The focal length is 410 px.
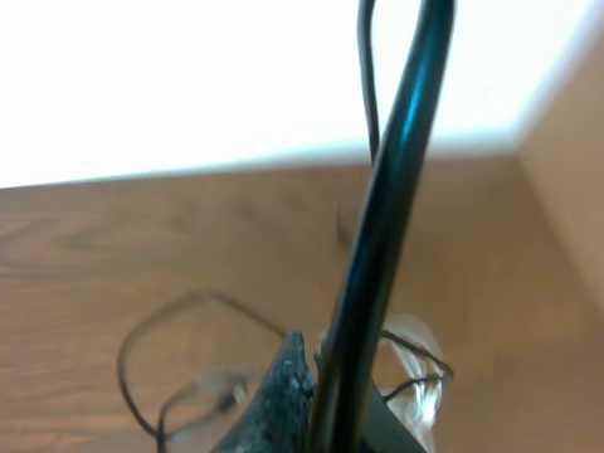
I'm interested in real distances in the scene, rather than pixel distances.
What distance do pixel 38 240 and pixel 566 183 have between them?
0.740 meters

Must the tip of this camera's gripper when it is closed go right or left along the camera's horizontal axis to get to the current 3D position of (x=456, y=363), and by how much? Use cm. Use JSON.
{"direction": "right", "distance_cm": 18.4}

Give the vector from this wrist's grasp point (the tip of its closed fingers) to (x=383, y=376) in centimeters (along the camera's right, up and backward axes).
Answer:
(9.4, -14.2, -38.3)

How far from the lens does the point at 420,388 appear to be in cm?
47.2

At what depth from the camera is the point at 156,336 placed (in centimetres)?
49.5

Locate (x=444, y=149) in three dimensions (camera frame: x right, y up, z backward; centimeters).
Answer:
(23.0, 12.5, -65.2)

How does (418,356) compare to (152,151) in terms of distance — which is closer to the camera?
(418,356)

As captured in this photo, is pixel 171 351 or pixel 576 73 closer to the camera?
pixel 171 351

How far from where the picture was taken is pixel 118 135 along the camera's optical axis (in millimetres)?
528

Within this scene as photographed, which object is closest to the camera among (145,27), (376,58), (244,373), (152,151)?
(145,27)

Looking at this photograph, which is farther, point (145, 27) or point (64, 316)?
point (64, 316)

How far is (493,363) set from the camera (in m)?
0.488

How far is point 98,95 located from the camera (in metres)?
0.470

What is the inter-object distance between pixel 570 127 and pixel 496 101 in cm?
11.5

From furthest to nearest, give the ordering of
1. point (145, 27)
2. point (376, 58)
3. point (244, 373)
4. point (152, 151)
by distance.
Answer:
point (152, 151) → point (376, 58) → point (244, 373) → point (145, 27)

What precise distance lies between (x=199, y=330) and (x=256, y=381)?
3.68 inches

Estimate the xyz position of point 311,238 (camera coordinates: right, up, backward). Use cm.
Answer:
(1.3, -1.6, -56.7)

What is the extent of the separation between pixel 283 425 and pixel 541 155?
2.244 feet

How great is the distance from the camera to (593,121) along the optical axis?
526mm

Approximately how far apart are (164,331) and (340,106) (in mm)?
374

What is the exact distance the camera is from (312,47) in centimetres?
47.7

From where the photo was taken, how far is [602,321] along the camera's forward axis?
0.517 metres

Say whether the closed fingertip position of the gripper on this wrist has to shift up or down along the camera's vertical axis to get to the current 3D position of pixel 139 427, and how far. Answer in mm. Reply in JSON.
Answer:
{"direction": "down", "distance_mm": 185}

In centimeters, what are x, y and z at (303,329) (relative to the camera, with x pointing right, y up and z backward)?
(0.3, -12.6, -50.4)

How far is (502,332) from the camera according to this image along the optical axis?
507mm

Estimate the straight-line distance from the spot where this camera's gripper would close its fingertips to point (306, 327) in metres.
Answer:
0.420

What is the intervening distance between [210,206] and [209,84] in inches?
6.81
